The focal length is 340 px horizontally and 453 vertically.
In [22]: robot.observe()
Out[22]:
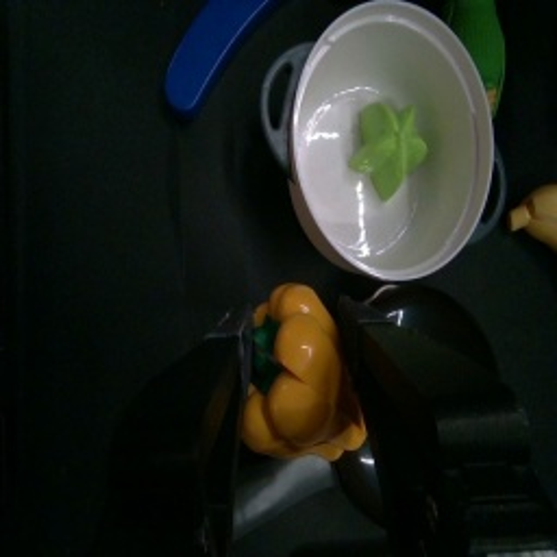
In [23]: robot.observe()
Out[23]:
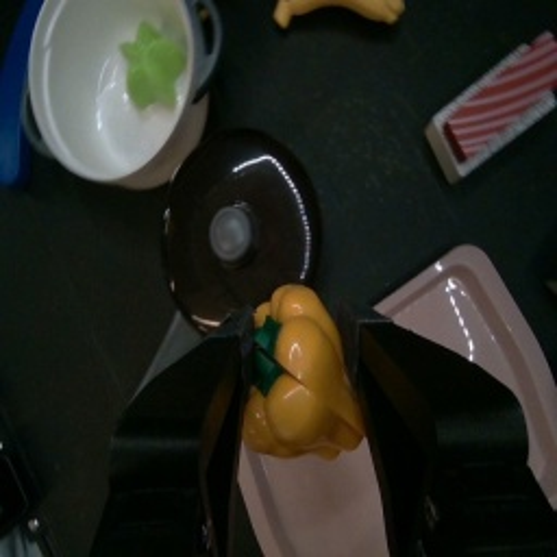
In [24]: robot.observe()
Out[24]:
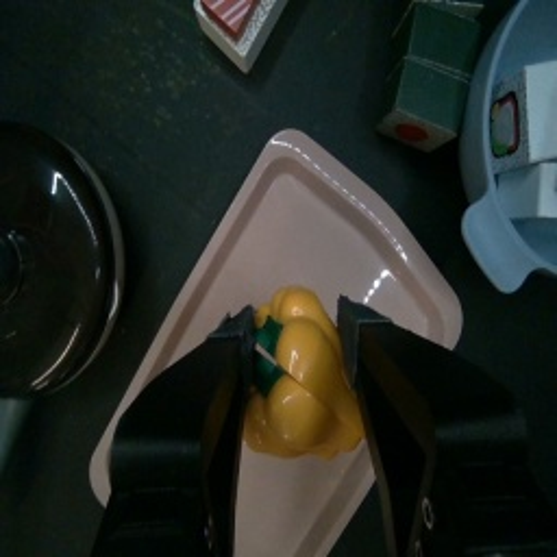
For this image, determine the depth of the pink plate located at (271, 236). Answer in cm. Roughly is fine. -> 24
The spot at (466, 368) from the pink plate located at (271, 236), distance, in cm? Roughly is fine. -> 17
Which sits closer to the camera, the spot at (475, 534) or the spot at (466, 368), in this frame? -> spot at (475, 534)
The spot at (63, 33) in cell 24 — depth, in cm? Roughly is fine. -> 24
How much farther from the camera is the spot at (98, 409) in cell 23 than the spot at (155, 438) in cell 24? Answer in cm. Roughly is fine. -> 22
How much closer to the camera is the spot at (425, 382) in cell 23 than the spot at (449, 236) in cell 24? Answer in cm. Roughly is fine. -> 16
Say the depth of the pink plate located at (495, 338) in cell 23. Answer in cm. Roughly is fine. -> 26
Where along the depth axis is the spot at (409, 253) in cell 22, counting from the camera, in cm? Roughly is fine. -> 21
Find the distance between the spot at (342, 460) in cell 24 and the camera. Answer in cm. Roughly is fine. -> 24
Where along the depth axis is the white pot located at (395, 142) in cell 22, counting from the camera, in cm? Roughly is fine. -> 23
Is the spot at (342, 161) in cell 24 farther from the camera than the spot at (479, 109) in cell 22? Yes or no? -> Yes
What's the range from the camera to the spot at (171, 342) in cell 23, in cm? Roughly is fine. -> 29
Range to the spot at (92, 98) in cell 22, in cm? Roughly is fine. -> 24
